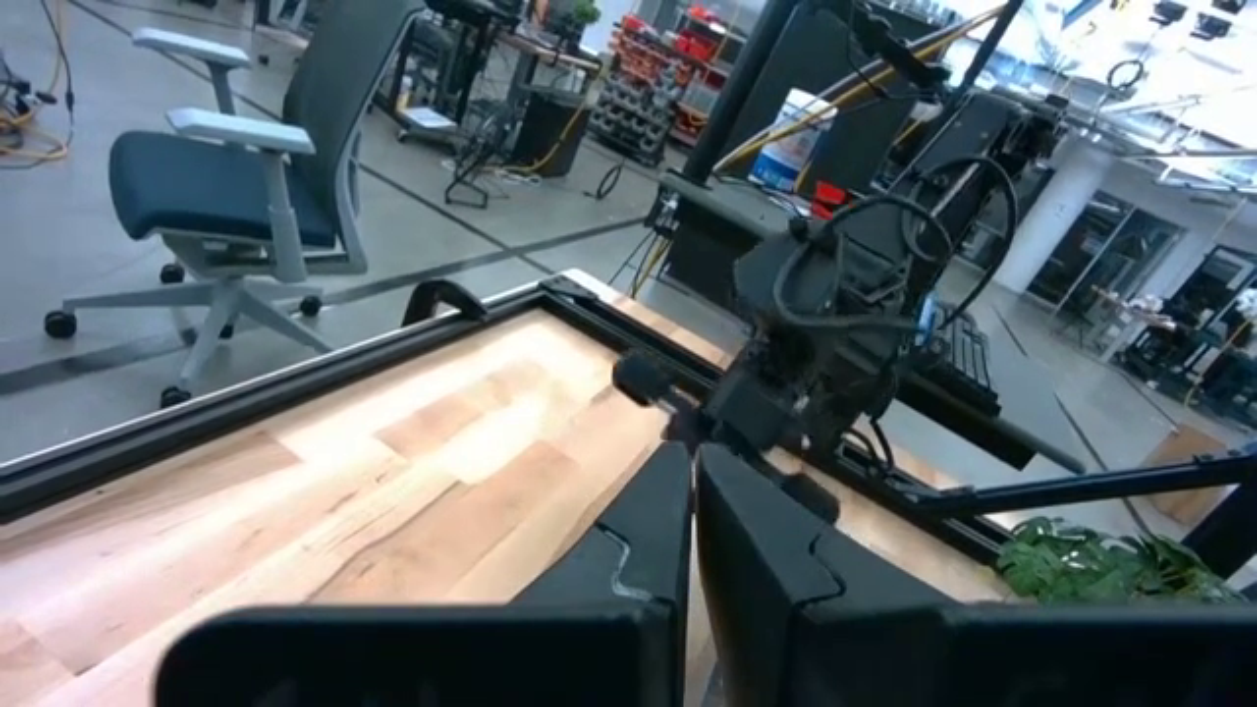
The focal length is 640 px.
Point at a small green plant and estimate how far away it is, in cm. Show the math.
Pixel: (1067, 562)
Endpoints: (998, 559), (1199, 559)
Size in pixels = 1199 - 998 = 201 px
True size ≈ 16.8 cm
Depth = focal length · true size / size in pixels = 640 · 16.8 / 201 = 53.5 cm
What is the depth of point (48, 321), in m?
1.549
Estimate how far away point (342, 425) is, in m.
0.468
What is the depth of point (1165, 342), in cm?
485.0
